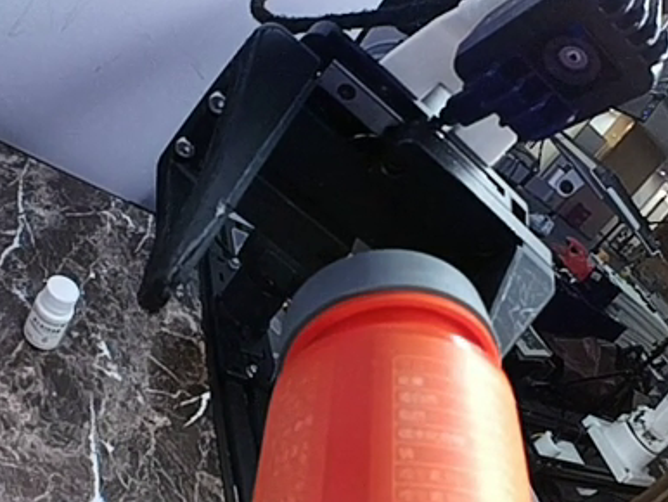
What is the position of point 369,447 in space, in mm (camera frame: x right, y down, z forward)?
(5, 30, 87)

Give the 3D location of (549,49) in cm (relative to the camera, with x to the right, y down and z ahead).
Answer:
(5.2, -4.9, 13.2)

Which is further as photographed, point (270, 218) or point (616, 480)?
point (616, 480)

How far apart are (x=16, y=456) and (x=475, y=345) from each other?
1.222 feet

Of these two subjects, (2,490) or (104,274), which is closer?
(2,490)

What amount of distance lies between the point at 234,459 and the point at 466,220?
38.9cm

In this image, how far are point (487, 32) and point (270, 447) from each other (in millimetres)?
110

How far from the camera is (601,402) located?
3320mm

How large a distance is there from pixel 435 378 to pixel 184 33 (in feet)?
2.19

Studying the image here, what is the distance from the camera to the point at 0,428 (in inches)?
14.52

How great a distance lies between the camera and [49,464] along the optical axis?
37.4cm

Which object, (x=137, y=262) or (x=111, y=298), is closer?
(x=111, y=298)

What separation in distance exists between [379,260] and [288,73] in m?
0.06

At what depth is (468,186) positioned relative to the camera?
0.18 m

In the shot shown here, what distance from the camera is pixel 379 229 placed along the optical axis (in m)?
0.20

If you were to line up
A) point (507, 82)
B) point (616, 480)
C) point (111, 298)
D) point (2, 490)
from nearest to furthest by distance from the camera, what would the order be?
point (507, 82) < point (2, 490) < point (111, 298) < point (616, 480)

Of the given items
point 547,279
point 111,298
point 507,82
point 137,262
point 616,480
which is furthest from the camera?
point 616,480

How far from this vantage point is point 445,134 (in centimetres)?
18.9

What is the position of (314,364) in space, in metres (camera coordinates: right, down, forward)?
(-0.004, 0.021, 0.109)

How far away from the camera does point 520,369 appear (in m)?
3.12

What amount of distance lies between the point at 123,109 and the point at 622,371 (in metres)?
3.81

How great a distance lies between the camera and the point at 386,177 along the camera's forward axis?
0.598 ft

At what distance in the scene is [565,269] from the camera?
151.64 inches
